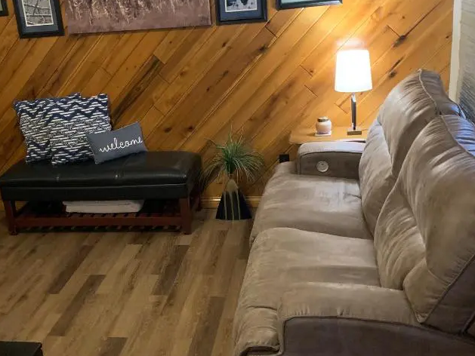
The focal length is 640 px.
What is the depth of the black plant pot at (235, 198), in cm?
432.4
